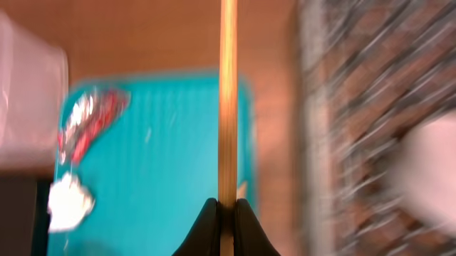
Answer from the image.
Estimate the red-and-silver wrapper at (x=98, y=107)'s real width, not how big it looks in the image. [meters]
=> 0.049 m.
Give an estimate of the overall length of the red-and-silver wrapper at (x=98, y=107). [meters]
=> 0.125 m.
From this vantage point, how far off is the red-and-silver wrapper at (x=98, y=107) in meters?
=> 0.315 m.
